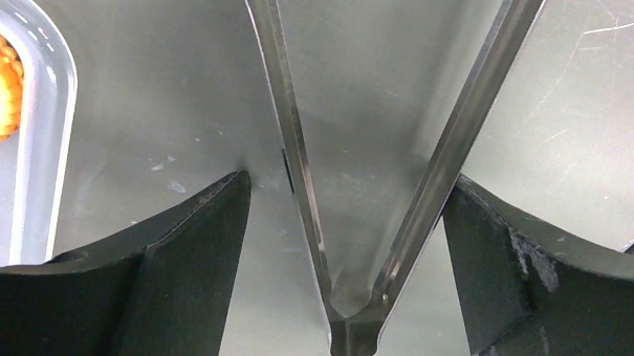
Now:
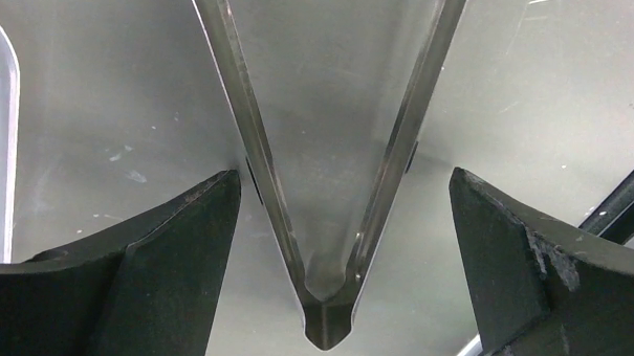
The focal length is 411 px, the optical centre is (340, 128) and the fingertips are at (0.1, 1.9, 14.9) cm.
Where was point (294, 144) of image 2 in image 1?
[335, 162]
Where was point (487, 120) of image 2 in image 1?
[532, 147]
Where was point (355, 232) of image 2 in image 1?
[386, 252]
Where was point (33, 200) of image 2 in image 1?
[74, 205]
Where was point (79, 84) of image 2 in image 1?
[129, 93]
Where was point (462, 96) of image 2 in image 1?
[509, 123]
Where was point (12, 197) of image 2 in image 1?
[58, 201]
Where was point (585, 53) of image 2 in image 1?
out of view
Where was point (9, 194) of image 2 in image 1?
[57, 198]
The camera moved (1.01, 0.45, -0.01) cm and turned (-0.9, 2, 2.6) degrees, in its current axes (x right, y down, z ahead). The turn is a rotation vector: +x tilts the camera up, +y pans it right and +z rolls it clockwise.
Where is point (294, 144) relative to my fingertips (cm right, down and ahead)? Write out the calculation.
In image 1: (335, 162)
Lens distortion: small
Without the rotation = (335, 162) rotated by (0.9, -2, -2.6) degrees = (322, 156)
Parallax in x = 322 - 294 = 28 px
Pixels from centre = 322 - 340 = -18 px
Depth = (focal length * move right - pixels from centre * move ahead) / parallax = (411 * 1.01 - (-18) * (-0.01)) / 28 = (415.11 - 0.18) / 28 = 414.93 / 28 = 14.8 cm
Right of the camera = (x - centre x) * depth / focal length = (294 - 340) * 14.8 / 411 = -1.7 cm
Down from the camera = (y - centre y) * depth / focal length = (144 - 128) * 14.8 / 411 = 0.6 cm
From the fingertips = (right, down, depth) - fingertips = (-1.7, 0.6, 14.8) - (0.1, 1.9, 14.9) = (-1.8, -1.3, -0.1) cm
Is that point where the fingertips would close? maybe
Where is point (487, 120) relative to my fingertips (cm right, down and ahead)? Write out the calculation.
In image 1: (532, 147)
Lens distortion: small
Without the rotation = (532, 147) rotated by (0.9, -2, -2.6) degrees = (515, 132)
Parallax in x = 515 - 487 = 28 px
Pixels from centre = 515 - 340 = 175 px
Depth = (focal length * move right - pixels from centre * move ahead) / parallax = (411 * 1.01 - 175 * (-0.01)) / 28 = (415.11 - (-1.75)) / 28 = 416.86 / 28 = 14.9 cm
Right of the camera = (x - centre x) * depth / focal length = (487 - 340) * 14.9 / 411 = 5.3 cm
Down from the camera = (y - centre y) * depth / focal length = (120 - 128) * 14.9 / 411 = -0.3 cm
From the fingertips = (right, down, depth) - fingertips = (5.3, -0.3, 14.9) - (0.1, 1.9, 14.9) = (5.2, -2.2, 0.0) cm
Is that point where the fingertips would close? no
